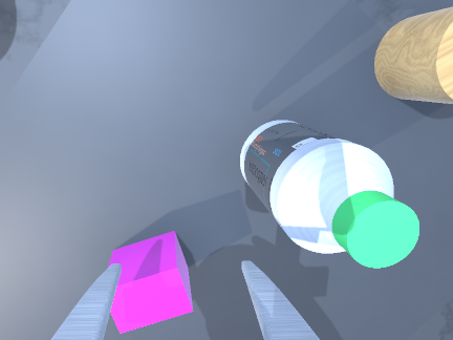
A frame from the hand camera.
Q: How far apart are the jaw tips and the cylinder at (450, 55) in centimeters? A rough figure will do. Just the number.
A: 19
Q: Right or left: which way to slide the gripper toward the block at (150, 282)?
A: left
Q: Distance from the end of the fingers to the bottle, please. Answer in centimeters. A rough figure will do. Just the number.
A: 8
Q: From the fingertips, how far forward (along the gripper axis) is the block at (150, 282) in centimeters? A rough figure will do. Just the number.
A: 4
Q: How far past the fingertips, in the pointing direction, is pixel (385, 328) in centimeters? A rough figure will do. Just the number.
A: 10
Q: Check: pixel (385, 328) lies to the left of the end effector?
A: No
